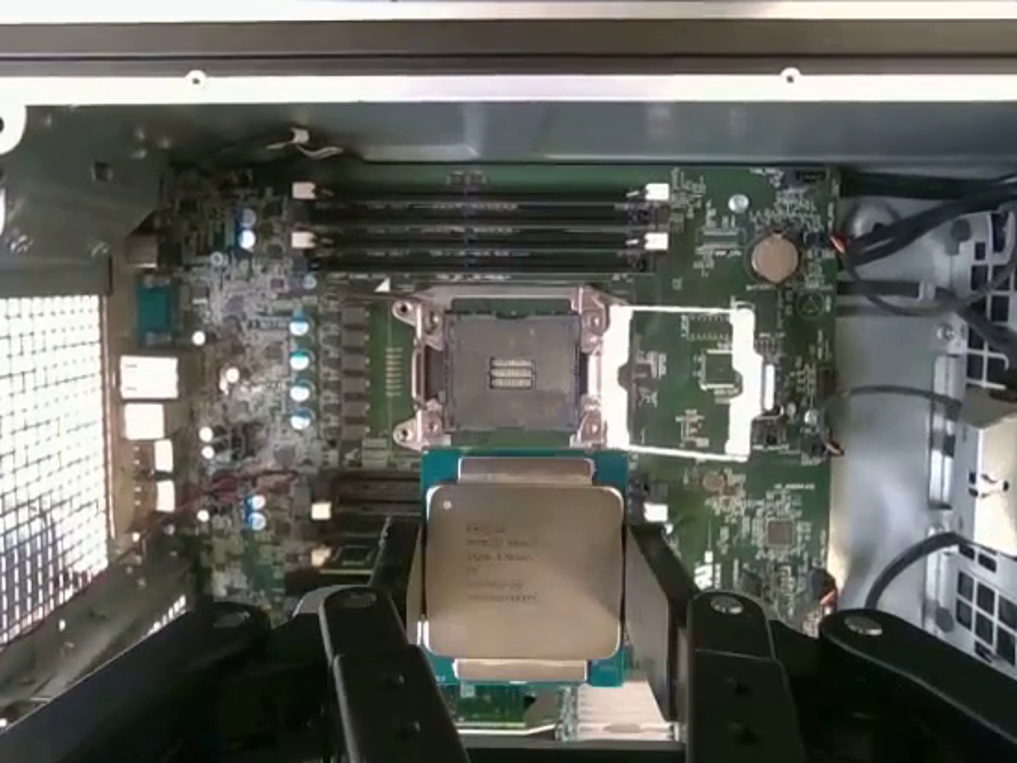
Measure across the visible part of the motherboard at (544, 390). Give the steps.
Actual size ~ 27.8 cm
Endpoints: (198, 382), (825, 397)
Size in pixels = sqrt((825 - 198)**2 + (397 - 382)**2) = 627 px
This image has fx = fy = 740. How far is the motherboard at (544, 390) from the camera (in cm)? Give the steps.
Distance = focal length * actual size / size in pixels = 740 * 27.8 / 627 = 32.8 cm
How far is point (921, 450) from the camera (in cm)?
34.2
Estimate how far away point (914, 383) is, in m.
0.340
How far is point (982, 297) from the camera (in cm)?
31.7
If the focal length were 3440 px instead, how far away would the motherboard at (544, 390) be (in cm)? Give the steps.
Distance = focal length * actual size / size in pixels = 3440 * 27.8 / 627 = 152.5 cm
